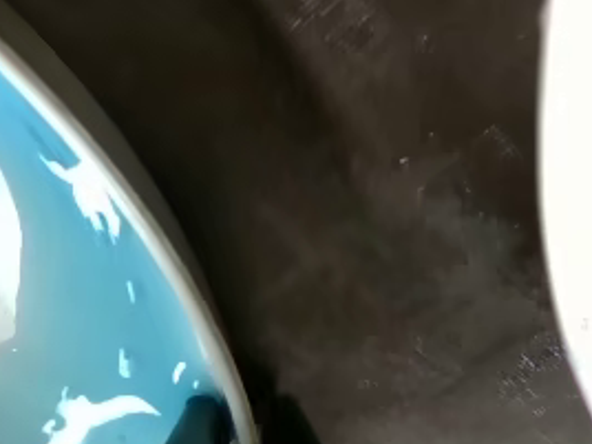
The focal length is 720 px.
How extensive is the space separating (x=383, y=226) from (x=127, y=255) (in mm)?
30

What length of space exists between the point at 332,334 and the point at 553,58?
44 mm

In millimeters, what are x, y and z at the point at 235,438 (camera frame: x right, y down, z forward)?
(-7, 26, 88)

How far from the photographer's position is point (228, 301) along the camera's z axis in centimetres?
9.3

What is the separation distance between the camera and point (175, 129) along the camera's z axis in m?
0.079

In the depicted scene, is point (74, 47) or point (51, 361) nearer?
point (74, 47)

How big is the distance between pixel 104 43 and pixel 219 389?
0.146 ft

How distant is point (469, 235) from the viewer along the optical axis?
0.274 feet

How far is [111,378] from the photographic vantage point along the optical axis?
0.097 metres

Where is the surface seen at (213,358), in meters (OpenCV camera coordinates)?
(-0.010, 0.017, 0.088)

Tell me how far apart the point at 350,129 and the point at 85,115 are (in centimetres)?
2.8

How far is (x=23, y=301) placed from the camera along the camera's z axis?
0.091 m

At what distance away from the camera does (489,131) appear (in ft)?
0.248

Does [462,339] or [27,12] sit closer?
[27,12]

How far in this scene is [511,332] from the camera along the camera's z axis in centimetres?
9.1

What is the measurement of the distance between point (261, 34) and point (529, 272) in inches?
1.64

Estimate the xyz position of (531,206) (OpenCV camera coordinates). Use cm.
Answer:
(2.6, -0.2, 8.1)

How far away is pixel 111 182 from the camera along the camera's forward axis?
77 mm

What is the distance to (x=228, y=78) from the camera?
75mm

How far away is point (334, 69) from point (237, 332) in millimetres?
39
